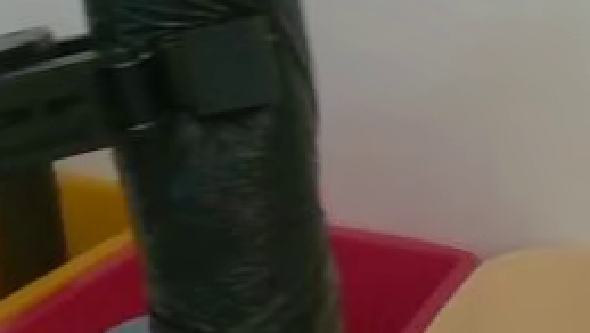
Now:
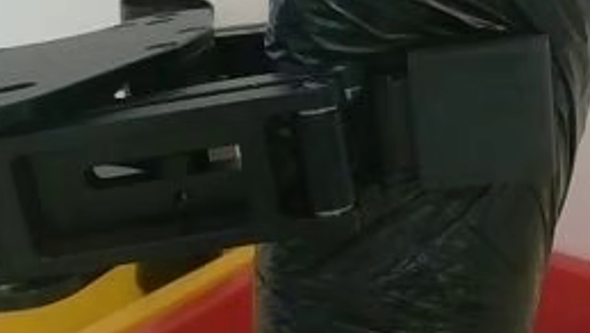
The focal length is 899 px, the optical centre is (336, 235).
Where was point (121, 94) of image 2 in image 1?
[12, 72]
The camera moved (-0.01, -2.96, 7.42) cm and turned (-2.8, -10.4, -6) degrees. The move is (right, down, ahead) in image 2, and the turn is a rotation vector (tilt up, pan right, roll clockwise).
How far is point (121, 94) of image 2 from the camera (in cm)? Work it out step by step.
Match in image 1: (12, 72)
Lens distortion: small
With the camera's turn undone = (12, 72) rotated by (2.8, 10.4, 6) degrees = (204, 11)
Parallax in x = 204 − 121 = 83 px
Pixels from centre = 204 − 336 = -132 px
Depth = (focal length × move right − pixels from centre × move ahead) ÷ parallax = (899 × (-0.01) − (-132) × 7.42) ÷ 83 = (-8.99 − (-979.44)) ÷ 83 = 970.45 ÷ 83 = 11.7 cm
